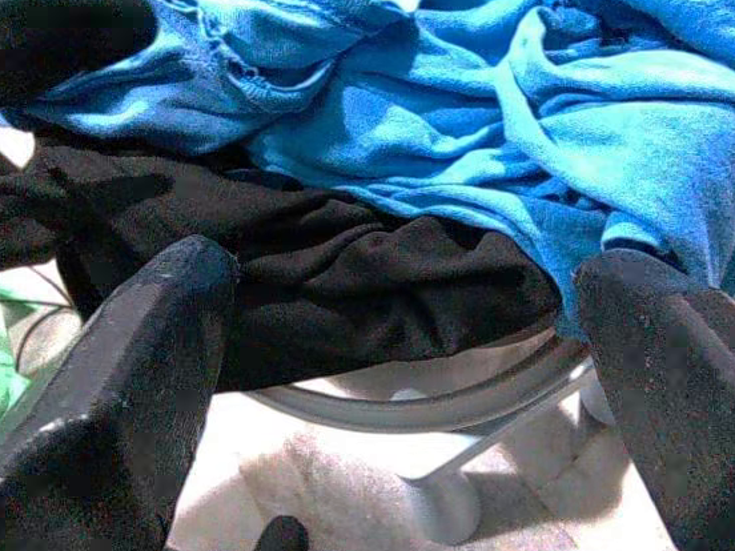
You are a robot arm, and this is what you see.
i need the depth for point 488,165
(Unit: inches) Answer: 6.7 in.
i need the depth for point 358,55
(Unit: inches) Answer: 7.5 in.
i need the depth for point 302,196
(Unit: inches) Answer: 7.3 in.
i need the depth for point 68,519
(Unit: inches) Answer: 2.3 in.
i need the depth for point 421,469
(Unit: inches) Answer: 17.3 in.
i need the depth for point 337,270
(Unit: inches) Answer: 7.0 in.
